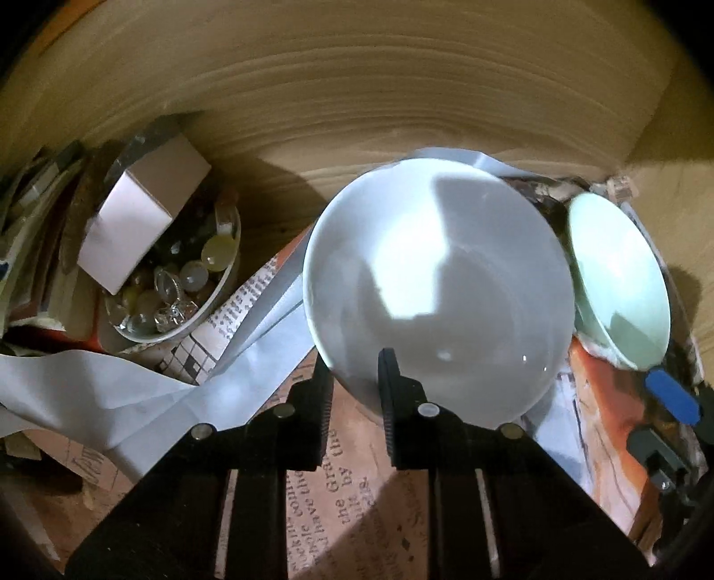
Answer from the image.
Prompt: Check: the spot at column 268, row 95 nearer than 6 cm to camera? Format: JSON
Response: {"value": false}

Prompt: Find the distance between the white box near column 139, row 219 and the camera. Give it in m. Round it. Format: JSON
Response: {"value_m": 0.09}

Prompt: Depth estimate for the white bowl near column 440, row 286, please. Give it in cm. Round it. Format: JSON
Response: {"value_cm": 15}

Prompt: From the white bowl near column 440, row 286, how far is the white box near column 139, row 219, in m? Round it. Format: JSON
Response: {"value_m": 0.16}

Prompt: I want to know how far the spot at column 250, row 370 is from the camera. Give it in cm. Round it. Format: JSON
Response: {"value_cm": 14}

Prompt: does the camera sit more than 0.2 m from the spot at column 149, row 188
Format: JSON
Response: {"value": false}

